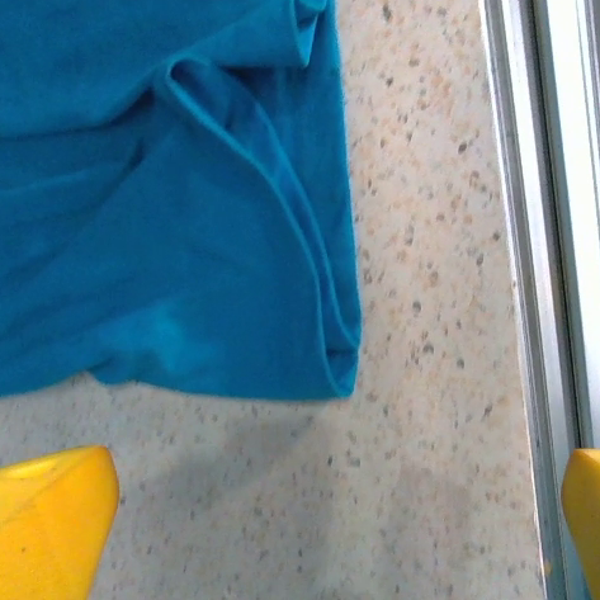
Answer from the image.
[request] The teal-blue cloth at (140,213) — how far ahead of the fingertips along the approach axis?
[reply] Around 122mm to go.
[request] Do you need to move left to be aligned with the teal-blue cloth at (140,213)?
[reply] Yes.
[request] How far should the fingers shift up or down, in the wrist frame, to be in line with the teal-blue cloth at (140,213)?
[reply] Move 12mm up.
